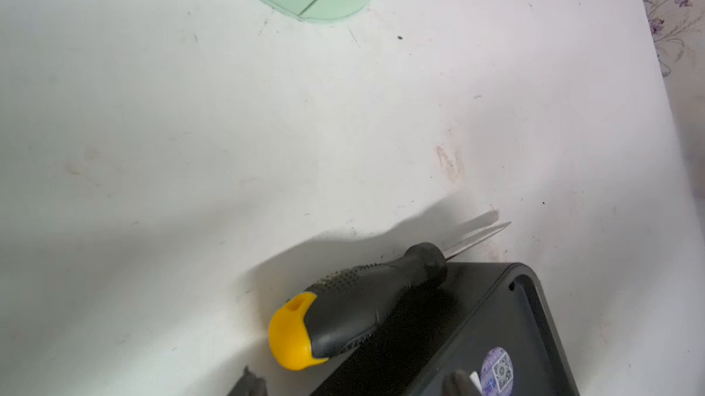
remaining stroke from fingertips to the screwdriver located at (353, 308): 1.8 in
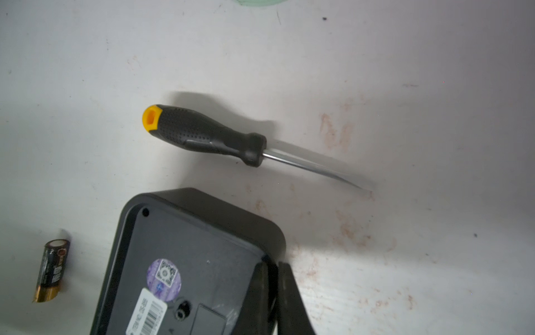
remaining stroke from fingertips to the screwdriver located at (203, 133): 2.0 in
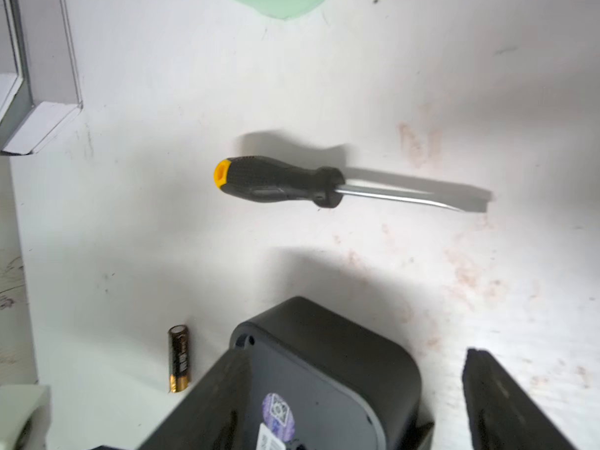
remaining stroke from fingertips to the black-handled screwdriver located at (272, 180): 3.9 in
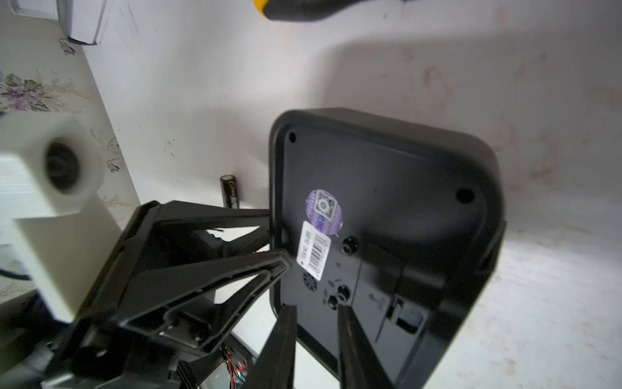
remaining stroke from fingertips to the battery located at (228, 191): 5.0 in
